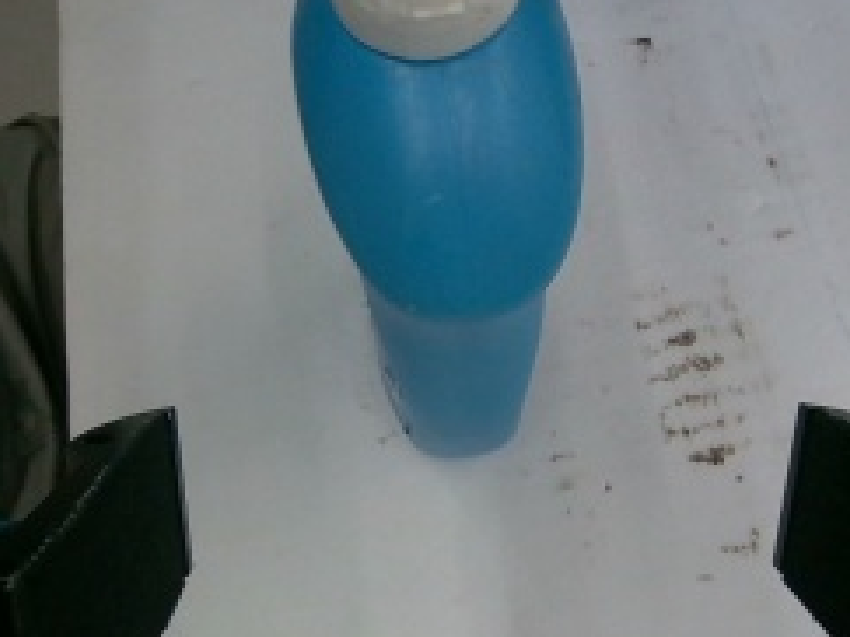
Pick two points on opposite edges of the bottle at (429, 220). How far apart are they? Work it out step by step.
Actual size ≈ 4.6 cm
Edges: (334, 220), (575, 220)
Size in the image = 575 - 334 = 241 px
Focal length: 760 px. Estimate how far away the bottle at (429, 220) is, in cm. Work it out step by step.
Distance = focal length · actual size / size in the image = 760 · 4.6 / 241 = 14.5 cm
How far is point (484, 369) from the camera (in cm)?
18.6
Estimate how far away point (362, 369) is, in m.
0.295
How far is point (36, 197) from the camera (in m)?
0.375
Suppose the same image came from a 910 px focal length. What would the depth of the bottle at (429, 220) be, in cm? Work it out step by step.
Distance = focal length · actual size / size in the image = 910 · 4.6 / 241 = 17.4 cm
